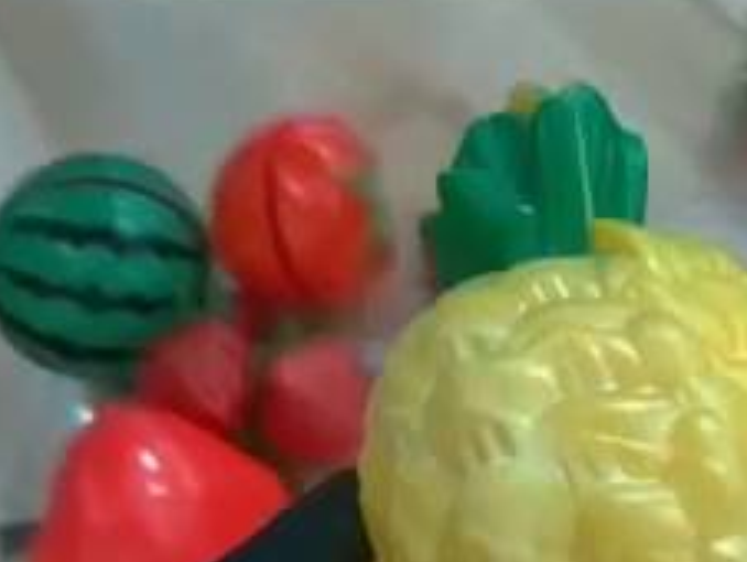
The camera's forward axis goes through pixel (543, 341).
> Give three numbers, x, y, z, in mm: the position of the striped dark green watermelon relative to the camera, with axes x right, y down, z forward.
(-116, -21, 278)
